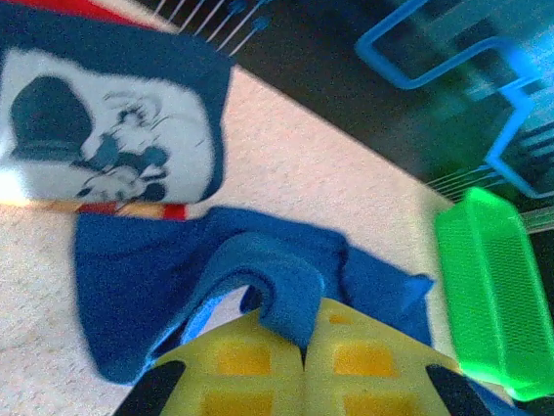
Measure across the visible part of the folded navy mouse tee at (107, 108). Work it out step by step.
Real size ≈ 17.6 cm
Opposite edges: (105, 202), (109, 23)
Size in the image = √((109 - 105)² + (202 - 23)²) = 179 px
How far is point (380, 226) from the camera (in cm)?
67.0
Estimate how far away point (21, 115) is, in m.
0.292
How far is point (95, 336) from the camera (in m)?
0.330
